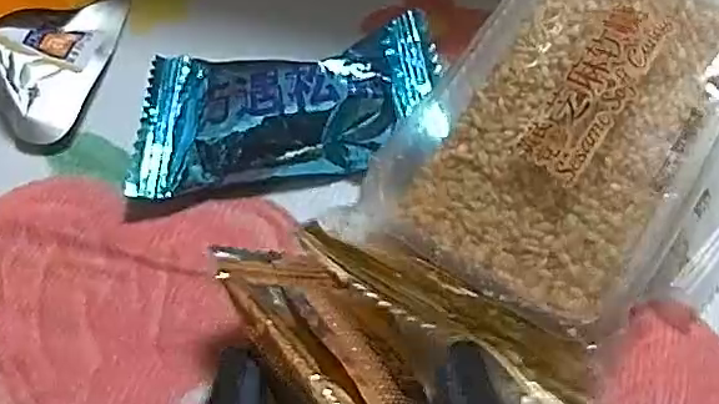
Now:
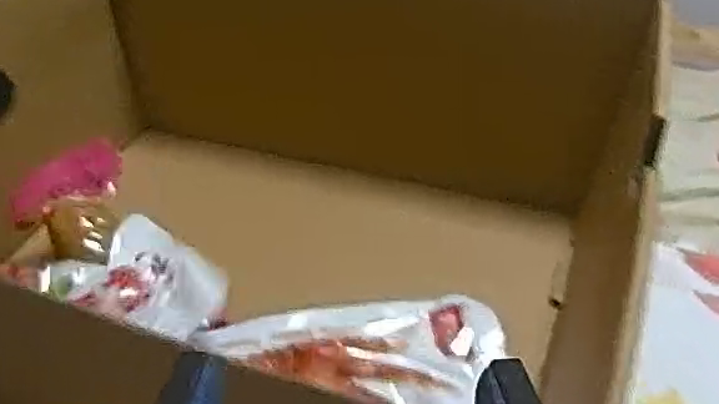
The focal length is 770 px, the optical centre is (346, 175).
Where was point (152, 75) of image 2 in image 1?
out of view
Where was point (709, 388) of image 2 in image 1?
out of view
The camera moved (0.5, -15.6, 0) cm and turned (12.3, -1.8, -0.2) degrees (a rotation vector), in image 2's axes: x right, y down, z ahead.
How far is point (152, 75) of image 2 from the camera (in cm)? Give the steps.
Same point in image 1: out of view, so can't triangulate
Estimated depth ≈ 44.1 cm
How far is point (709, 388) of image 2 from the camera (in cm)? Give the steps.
Same point in image 1: out of view, so can't triangulate
Estimated depth ≈ 28.6 cm
